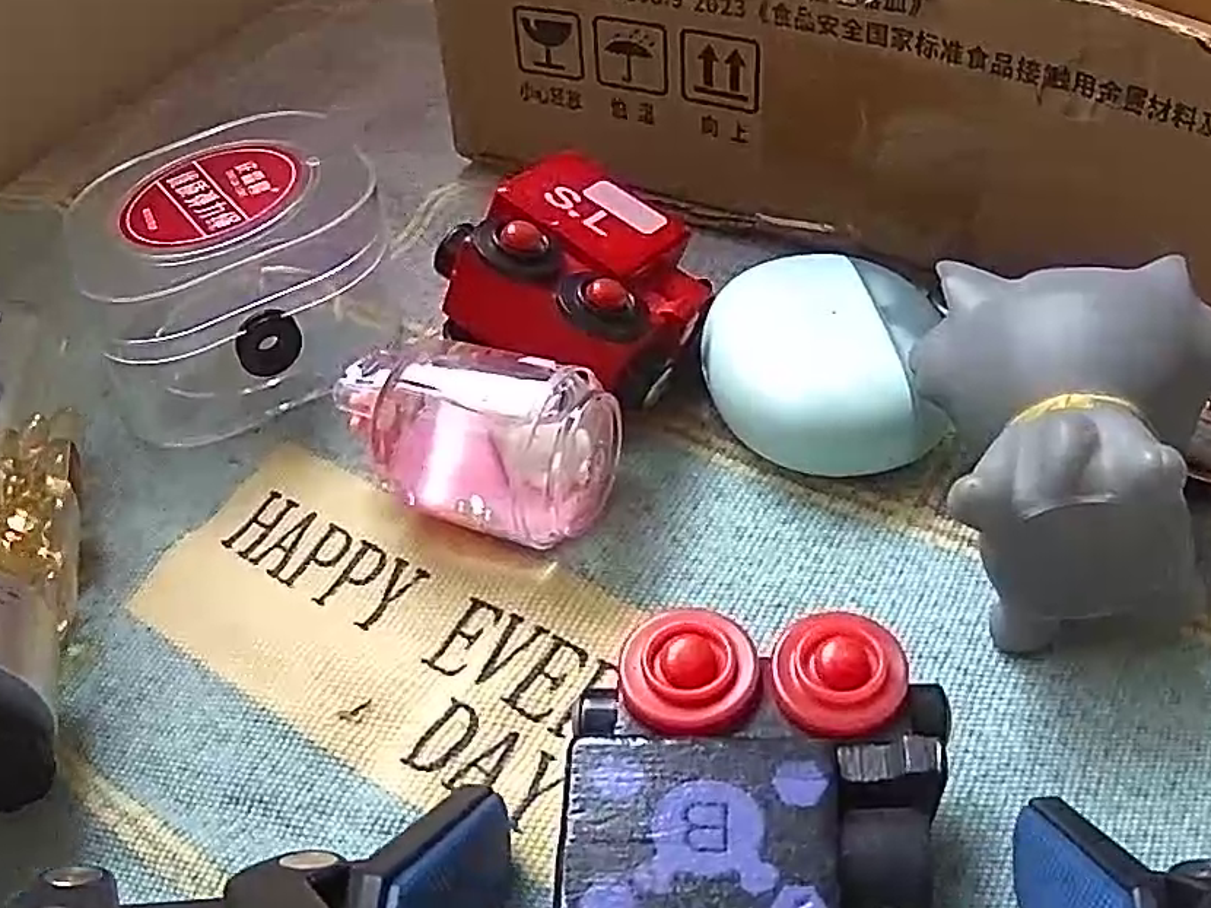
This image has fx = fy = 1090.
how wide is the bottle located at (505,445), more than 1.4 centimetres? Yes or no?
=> yes
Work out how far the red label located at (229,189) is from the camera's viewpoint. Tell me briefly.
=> Looking through the camera, the red label located at (229,189) is about 20.9 centimetres away.
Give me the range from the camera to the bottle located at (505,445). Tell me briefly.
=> The bottle located at (505,445) has a depth from the camera of 18.2 centimetres.
